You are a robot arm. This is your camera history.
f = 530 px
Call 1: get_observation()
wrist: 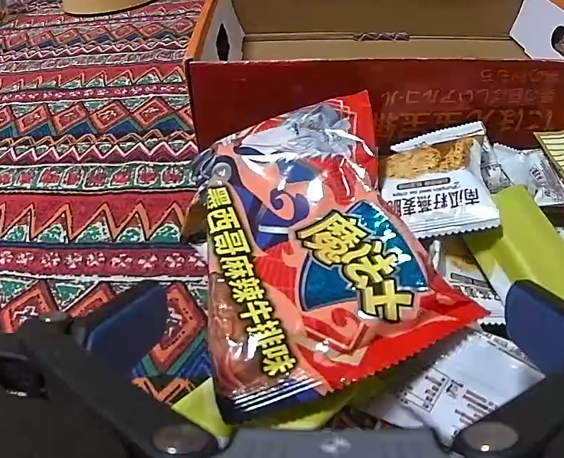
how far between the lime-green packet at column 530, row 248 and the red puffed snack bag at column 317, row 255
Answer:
9.5 centimetres.
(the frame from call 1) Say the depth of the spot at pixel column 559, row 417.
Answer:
6.4 centimetres.
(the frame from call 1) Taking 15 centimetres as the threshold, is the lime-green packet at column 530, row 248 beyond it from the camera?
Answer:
Yes.
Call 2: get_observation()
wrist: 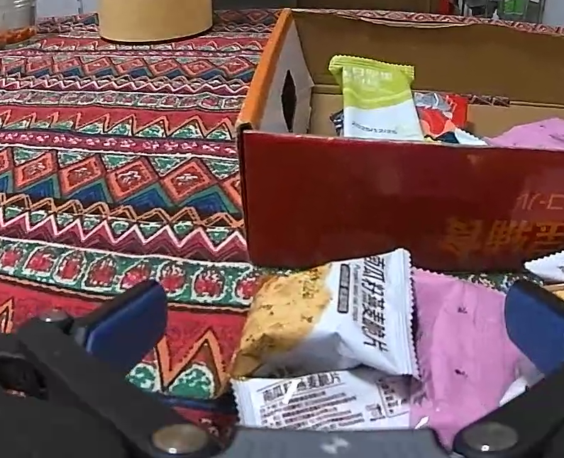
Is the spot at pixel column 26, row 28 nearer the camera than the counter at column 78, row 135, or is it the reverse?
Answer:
The counter at column 78, row 135.
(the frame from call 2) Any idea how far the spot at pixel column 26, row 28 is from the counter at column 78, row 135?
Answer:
31.7 centimetres.
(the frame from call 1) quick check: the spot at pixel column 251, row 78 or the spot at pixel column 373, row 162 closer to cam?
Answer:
The spot at pixel column 373, row 162.
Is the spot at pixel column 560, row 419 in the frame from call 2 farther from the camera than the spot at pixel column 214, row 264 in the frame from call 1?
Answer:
No.
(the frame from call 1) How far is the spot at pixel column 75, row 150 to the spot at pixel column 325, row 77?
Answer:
18.9 centimetres.
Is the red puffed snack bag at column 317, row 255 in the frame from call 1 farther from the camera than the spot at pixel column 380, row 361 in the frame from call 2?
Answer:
Yes.
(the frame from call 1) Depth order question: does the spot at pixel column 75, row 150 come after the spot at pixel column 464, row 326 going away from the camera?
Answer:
Yes.
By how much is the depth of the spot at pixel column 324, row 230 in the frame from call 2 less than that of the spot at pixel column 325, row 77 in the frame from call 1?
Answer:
7.2 centimetres.
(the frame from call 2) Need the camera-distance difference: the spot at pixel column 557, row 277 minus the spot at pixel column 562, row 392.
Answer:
12.9 centimetres.
